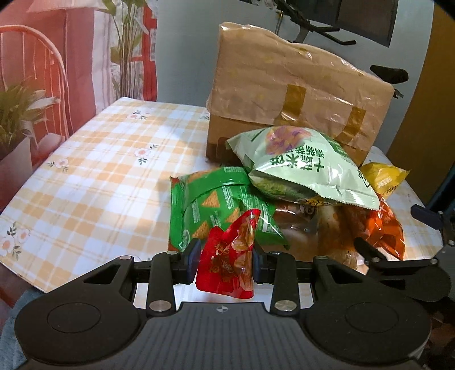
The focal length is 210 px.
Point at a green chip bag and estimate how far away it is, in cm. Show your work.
Pixel: (206, 199)
Edges: (171, 210), (273, 205)
Apparent size = √((273 − 171)² + (210 − 205)²) = 102 px
Real size ≈ 11.3 cm
Depth = focal length × real size ÷ apparent size = 210 × 11.3 ÷ 102 = 23.3 cm
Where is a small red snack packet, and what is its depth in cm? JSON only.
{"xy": [225, 270], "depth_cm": 13.3}
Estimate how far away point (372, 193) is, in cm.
19.0
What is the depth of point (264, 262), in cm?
10.1
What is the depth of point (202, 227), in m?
0.201
